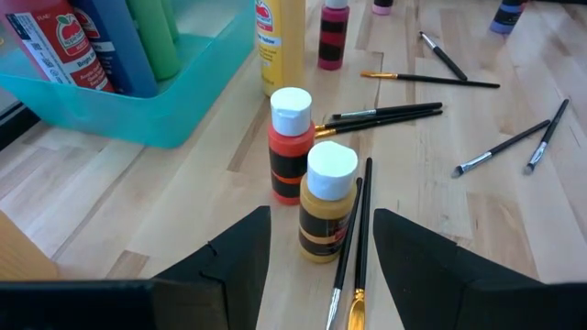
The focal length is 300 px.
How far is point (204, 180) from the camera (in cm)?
27.1
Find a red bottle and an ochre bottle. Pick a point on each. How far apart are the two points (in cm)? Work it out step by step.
Red bottle: pixel (337, 33), depth: about 37.0 cm
Ochre bottle: pixel (328, 187), depth: about 16.3 cm
Offset across the image: about 18.1 cm
Depth offset = 37.0 - 16.3 = 20.7 cm
Total distance = sqrt(offset across the image^2 + depth offset^2) = sqrt(18.1^2 + 20.7^2) = 27.5 cm
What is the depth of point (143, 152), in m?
0.294
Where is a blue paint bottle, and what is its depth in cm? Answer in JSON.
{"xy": [103, 15], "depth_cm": 27.4}
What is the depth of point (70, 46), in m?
0.258
